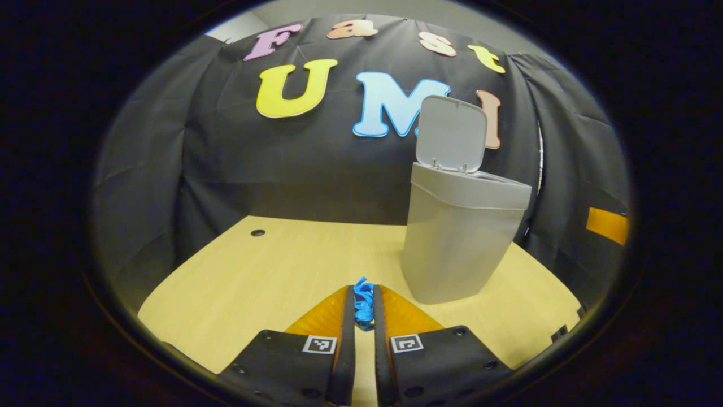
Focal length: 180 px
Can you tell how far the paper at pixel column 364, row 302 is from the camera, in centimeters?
11.1 centimeters
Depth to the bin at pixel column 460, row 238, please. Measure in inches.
10.3 inches
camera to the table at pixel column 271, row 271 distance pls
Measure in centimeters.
41.5 centimeters
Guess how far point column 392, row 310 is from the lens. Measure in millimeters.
93 millimeters
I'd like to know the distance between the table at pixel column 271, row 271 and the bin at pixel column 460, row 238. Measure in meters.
0.451 meters
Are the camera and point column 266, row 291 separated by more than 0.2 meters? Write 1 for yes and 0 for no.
1
